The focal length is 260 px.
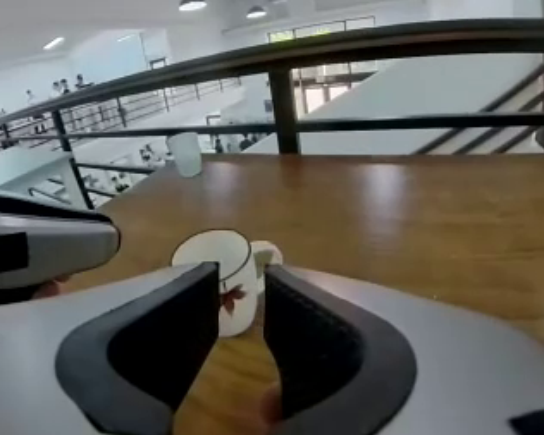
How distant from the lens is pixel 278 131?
69.4 cm

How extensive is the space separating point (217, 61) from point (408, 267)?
65.9cm

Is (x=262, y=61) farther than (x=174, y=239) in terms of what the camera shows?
Yes

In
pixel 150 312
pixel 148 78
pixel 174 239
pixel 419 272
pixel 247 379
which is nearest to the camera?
pixel 150 312

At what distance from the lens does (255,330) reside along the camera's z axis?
0.921ft

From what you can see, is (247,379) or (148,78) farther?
(148,78)

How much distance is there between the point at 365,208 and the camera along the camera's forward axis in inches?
16.66

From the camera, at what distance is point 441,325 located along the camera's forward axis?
0.067 m

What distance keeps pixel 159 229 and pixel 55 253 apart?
14.64 inches

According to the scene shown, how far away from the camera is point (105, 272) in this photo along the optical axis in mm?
371

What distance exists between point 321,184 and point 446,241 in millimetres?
245

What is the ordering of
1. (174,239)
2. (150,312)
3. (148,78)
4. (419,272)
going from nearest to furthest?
(150,312) → (419,272) → (174,239) → (148,78)

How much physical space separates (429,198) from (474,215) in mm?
77

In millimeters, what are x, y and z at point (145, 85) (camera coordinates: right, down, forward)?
(-438, -438, 748)

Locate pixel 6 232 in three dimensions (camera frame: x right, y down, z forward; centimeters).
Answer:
(-10.8, 1.5, 8.0)

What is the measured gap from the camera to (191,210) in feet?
1.621

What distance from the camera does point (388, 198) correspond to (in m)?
0.435

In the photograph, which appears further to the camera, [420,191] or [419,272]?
[420,191]

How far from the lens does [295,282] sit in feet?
0.317

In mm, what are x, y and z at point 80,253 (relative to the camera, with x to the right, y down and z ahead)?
(-88, 22, 107)

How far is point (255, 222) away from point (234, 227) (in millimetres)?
35

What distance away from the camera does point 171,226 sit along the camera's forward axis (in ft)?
1.505

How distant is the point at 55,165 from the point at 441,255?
1.314 metres
